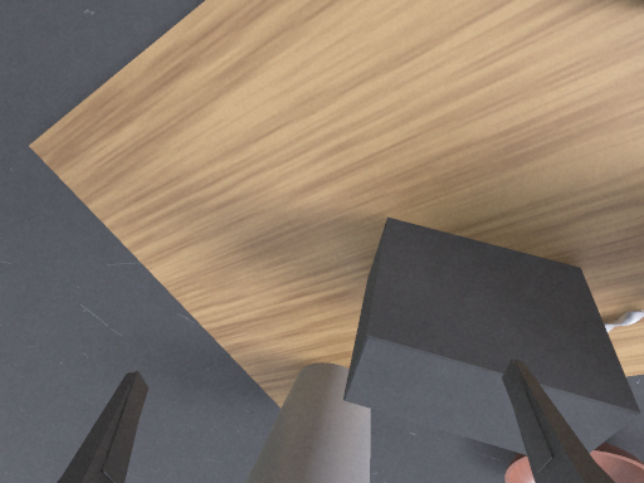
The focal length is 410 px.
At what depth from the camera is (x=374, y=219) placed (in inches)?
8.32

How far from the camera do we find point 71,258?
29.0 cm

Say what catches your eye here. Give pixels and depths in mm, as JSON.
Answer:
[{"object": "box", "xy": [471, 335], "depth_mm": 156}, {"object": "cup", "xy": [316, 433], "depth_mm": 244}]

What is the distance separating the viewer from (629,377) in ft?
0.789

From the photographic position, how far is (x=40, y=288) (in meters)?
0.320

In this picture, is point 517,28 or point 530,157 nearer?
point 517,28

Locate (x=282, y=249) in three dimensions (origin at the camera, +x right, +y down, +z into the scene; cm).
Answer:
(-2.3, 0.5, 23.8)

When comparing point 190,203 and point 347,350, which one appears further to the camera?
point 347,350

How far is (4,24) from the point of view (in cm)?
19.5

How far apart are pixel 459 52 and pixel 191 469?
0.500m

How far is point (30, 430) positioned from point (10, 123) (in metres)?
0.453

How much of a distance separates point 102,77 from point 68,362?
0.295 metres

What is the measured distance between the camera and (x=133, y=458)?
491mm

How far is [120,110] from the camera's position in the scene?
206 millimetres

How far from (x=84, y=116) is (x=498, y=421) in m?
0.239

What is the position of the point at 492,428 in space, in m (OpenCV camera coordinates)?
(0.067, 0.074, 0.163)

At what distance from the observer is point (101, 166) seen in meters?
0.231

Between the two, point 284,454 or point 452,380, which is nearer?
point 452,380
